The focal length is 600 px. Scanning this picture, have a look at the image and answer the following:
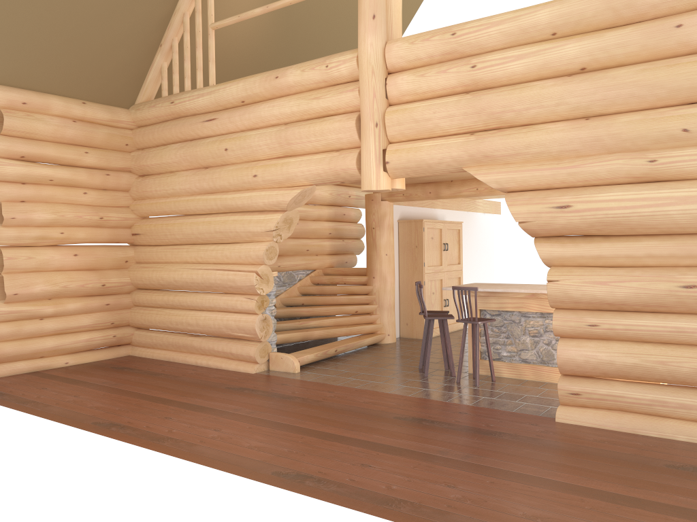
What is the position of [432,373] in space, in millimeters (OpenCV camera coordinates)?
(1232, 1651, 8849)

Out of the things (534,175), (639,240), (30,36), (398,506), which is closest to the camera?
(398,506)

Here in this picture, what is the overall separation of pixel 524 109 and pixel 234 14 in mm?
6517

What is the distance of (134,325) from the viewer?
10.8 meters

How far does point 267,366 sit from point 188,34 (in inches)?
223

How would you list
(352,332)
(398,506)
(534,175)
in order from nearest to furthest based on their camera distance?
(398,506) → (534,175) → (352,332)

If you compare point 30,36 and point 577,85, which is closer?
point 577,85

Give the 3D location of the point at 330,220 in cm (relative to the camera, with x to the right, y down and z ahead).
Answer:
(-38, -85, 1264)

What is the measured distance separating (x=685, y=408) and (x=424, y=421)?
251 cm

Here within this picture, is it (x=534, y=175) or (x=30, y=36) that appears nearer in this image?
(x=534, y=175)

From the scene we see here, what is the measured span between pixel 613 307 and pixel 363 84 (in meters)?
4.00

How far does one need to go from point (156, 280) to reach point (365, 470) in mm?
6371

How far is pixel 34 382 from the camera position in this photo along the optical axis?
8.67 metres

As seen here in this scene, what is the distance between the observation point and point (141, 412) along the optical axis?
695 cm

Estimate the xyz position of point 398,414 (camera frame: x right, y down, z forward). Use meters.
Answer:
(0.56, 1.71, 6.70)

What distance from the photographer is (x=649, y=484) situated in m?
4.67

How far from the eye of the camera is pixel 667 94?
5.79 metres

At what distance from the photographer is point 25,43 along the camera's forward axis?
349 inches

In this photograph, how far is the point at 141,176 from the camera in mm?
10834

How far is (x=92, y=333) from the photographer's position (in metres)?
10.3

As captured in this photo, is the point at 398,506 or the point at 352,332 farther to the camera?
the point at 352,332

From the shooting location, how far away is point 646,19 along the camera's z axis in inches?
237

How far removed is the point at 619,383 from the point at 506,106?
3.17 metres
